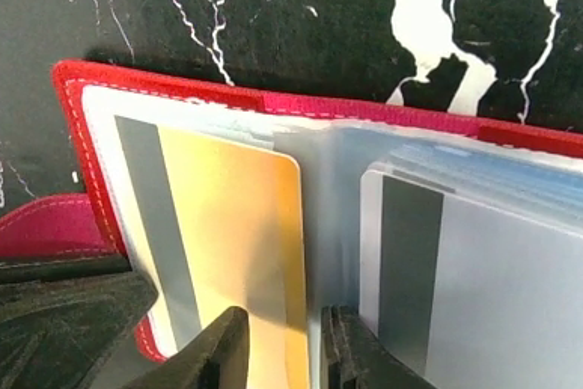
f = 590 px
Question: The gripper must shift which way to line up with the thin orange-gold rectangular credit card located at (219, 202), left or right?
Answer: It's left for the thin orange-gold rectangular credit card located at (219, 202).

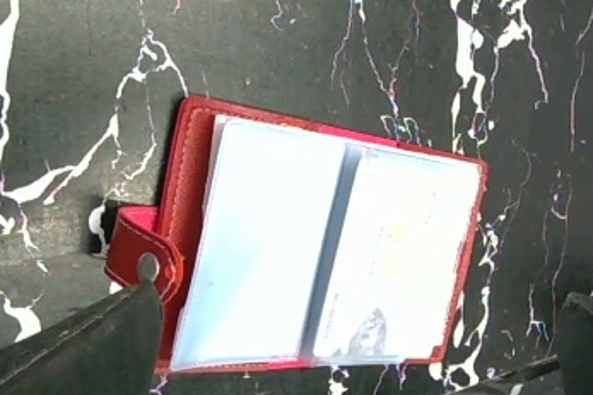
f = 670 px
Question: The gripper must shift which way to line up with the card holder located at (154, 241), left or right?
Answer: It's left for the card holder located at (154, 241).

